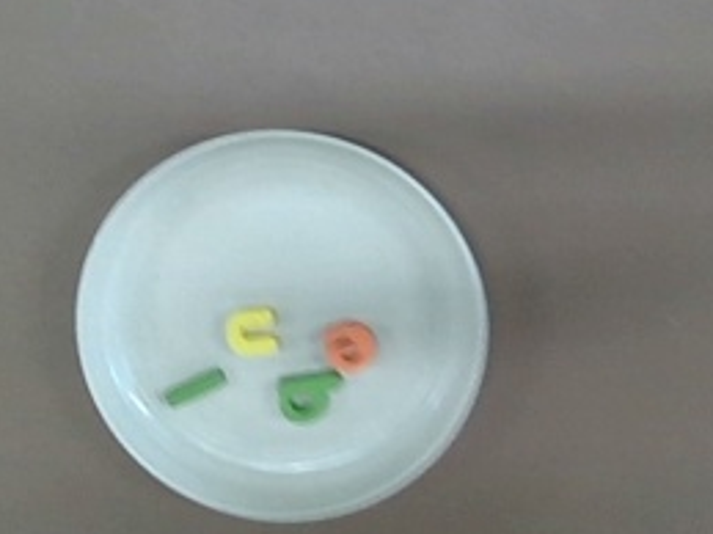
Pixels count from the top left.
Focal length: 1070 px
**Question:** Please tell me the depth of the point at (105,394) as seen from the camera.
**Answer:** 54 cm

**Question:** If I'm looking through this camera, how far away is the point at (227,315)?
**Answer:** 54 cm

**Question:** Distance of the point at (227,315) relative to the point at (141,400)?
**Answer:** 6 cm

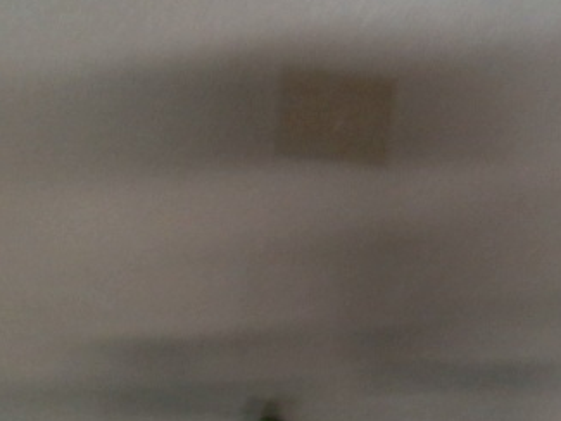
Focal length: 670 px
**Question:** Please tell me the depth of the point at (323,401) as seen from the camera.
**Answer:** 20 cm

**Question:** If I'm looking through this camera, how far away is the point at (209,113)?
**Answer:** 18 cm

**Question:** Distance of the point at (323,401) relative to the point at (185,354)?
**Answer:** 4 cm

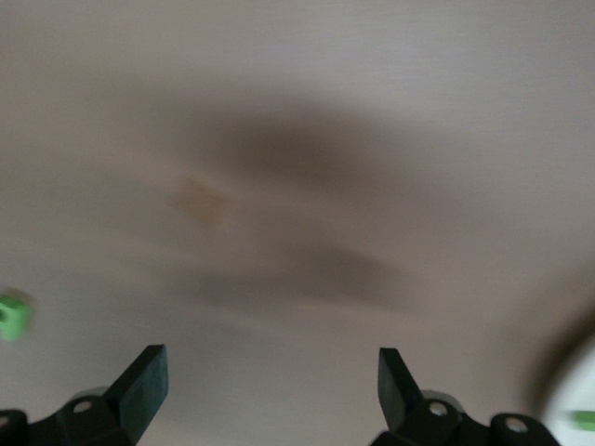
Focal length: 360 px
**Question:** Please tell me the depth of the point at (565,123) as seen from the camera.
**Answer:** 18 cm

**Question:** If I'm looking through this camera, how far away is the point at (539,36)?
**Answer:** 17 cm

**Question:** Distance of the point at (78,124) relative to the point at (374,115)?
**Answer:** 17 cm

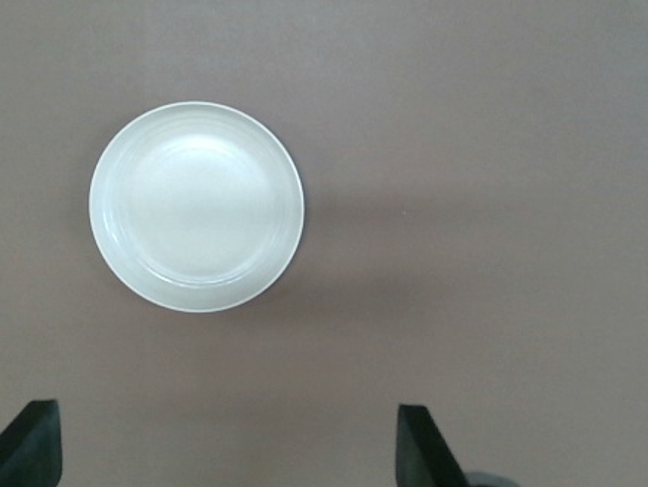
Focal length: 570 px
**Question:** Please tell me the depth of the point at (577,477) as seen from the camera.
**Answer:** 63 cm

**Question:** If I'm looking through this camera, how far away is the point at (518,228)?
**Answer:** 57 cm

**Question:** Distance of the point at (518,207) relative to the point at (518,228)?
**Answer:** 2 cm

